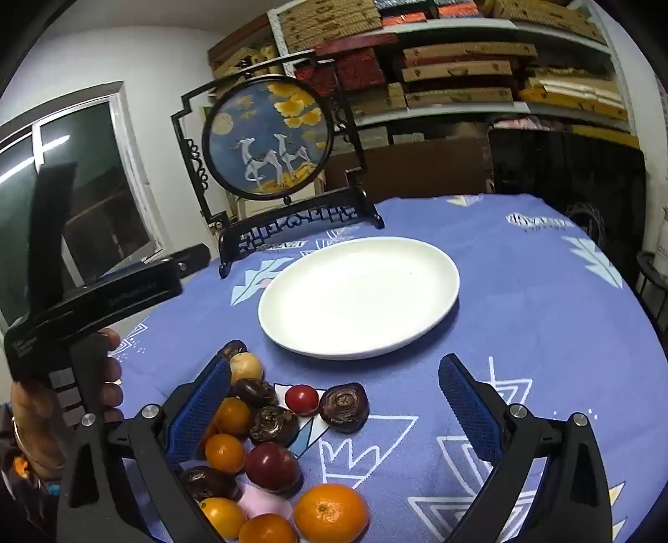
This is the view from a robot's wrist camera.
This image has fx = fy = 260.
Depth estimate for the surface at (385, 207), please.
689 millimeters

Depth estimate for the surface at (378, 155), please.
1135 millimeters

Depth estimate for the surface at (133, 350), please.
353 millimeters

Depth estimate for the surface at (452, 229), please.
481 millimeters

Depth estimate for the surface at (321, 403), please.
209 millimeters

